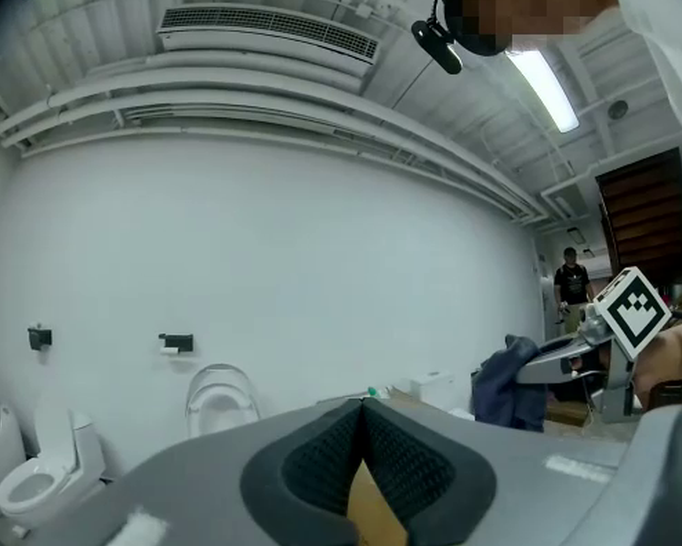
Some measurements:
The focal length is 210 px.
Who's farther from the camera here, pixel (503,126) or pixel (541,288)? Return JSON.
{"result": "pixel (541,288)"}
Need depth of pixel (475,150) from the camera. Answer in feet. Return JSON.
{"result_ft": 6.1}
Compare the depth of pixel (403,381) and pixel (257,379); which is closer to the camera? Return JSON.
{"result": "pixel (257,379)"}
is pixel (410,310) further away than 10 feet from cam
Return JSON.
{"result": false}
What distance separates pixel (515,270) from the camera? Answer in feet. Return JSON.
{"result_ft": 7.7}
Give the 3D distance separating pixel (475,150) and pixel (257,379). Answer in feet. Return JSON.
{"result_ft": 9.4}
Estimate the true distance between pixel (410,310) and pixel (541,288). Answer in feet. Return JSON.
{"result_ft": 10.1}
